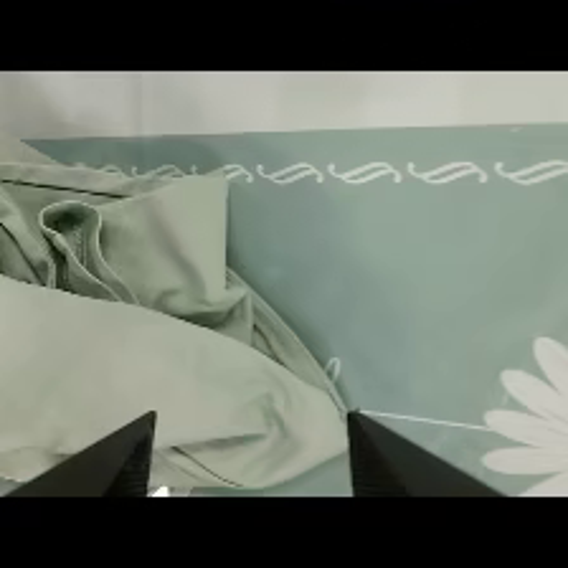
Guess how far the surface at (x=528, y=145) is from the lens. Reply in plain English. The distance between the lens and the surface at (x=528, y=145) is 23.7 cm.
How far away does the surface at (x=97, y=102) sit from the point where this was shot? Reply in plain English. The depth of the surface at (x=97, y=102) is 30.1 cm.
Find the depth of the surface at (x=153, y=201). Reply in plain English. From the viewpoint of this photo, the surface at (x=153, y=201) is 29.2 cm away.
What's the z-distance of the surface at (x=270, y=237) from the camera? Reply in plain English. The distance between the camera and the surface at (x=270, y=237) comes out to 28.6 cm.
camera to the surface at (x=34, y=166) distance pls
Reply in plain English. From the look of it, the surface at (x=34, y=166) is 30.9 cm from the camera.
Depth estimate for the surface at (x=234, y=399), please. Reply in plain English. The surface at (x=234, y=399) lies at roughly 27.7 cm from the camera.
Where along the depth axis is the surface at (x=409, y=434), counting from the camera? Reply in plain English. Seen from the camera, the surface at (x=409, y=434) lies at a depth of 28.2 cm.
